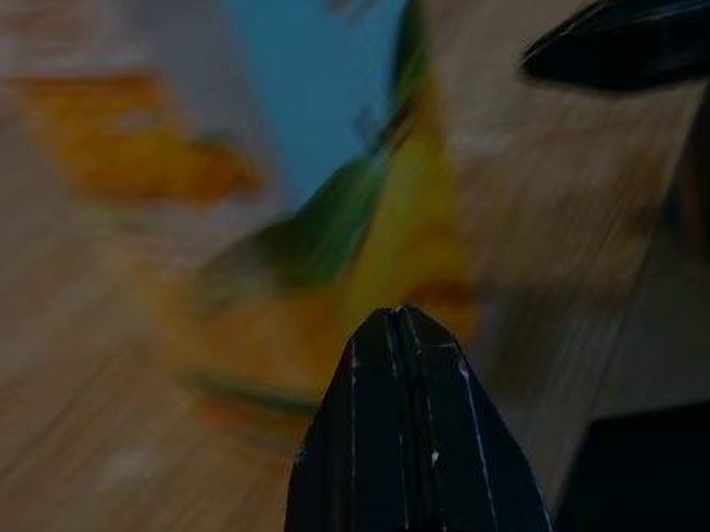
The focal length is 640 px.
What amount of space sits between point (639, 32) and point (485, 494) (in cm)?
16.8

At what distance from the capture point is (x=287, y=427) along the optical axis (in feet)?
0.52

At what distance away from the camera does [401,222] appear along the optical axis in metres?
0.15

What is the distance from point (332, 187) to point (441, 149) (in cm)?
4.6

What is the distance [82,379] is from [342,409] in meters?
0.19

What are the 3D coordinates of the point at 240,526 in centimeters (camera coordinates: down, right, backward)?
(7.3, -3.2, -17.6)

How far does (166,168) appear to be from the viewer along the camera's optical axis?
4.54 inches

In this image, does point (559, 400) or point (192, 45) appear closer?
point (192, 45)

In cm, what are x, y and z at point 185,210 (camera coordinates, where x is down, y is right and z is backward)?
(-1.1, -3.3, -12.1)

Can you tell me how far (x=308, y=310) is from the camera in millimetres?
127

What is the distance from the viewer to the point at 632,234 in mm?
236

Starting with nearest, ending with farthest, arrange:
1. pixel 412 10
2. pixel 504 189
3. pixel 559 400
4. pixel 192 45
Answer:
1. pixel 192 45
2. pixel 412 10
3. pixel 559 400
4. pixel 504 189

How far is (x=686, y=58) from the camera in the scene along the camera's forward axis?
19.0cm

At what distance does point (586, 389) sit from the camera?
19.3 cm

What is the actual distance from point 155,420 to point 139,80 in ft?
0.47

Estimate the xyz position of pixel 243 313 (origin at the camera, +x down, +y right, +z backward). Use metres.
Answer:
(0.010, -0.024, -0.137)

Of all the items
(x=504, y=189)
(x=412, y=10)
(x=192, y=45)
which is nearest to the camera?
(x=192, y=45)

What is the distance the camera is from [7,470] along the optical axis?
0.21 m

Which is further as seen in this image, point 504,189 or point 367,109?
point 504,189

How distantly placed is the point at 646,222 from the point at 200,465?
0.18 metres

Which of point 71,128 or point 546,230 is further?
point 546,230

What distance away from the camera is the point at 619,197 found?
0.833 feet

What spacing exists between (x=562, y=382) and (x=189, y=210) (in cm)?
13.1
